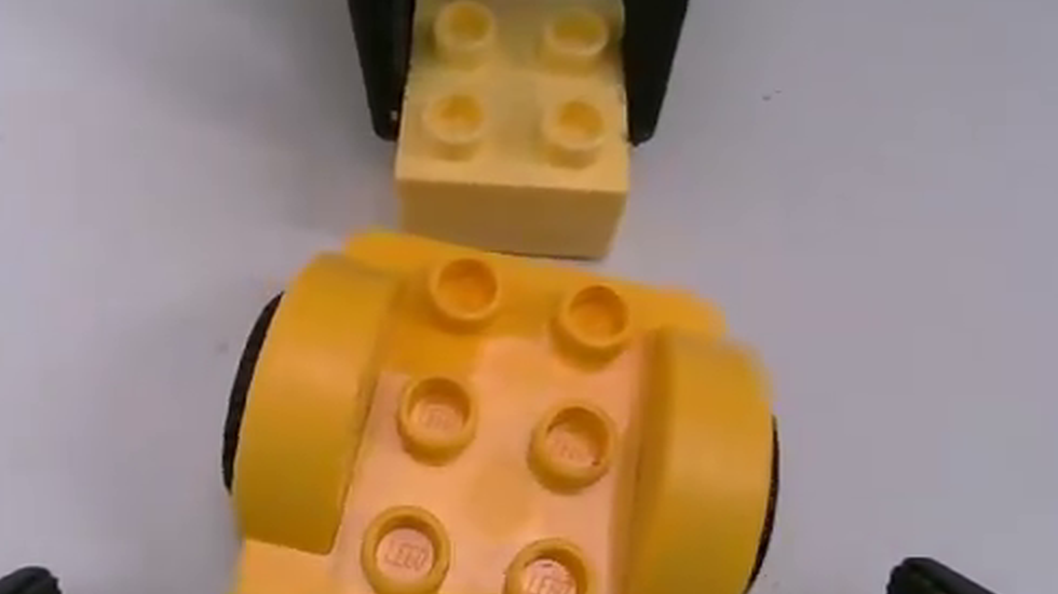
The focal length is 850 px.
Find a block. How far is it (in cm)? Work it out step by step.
Pixel: (512, 147)
Edges: (401, 111), (625, 127)
Apparent size = sqrt((625 - 401)**2 + (127 - 111)**2) = 225 px
Actual size ~ 3.1 cm
Depth = focal length * actual size / apparent size = 850 * 3.1 / 225 = 11.7 cm
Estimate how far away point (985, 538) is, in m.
0.119
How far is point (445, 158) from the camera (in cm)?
11.3
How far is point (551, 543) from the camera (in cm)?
8.9
